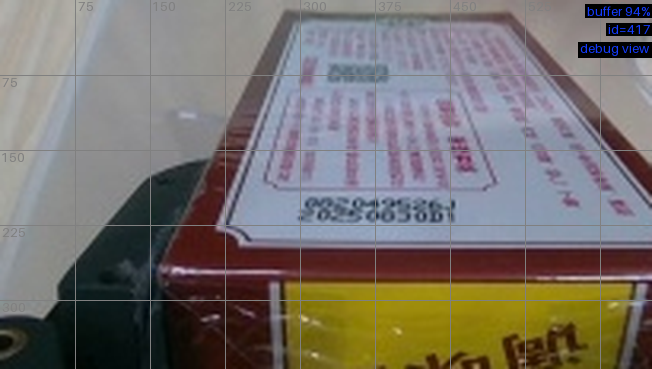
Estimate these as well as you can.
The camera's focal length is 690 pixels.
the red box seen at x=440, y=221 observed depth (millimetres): 76
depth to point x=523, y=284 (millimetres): 68
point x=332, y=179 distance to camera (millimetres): 85
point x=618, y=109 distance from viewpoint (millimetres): 188
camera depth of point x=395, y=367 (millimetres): 72
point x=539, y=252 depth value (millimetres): 71
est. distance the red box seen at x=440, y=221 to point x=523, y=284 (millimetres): 12
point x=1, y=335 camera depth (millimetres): 69
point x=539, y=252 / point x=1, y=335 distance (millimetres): 54
